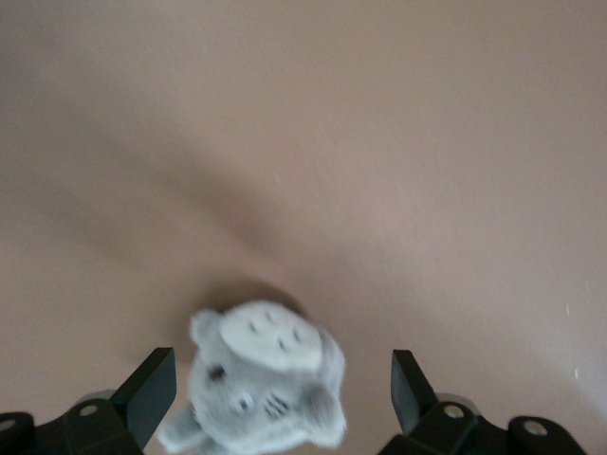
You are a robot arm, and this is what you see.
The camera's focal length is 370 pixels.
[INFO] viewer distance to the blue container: blue container not visible
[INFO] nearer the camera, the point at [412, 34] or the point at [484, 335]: the point at [412, 34]
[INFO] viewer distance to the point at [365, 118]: 23.0 centimeters
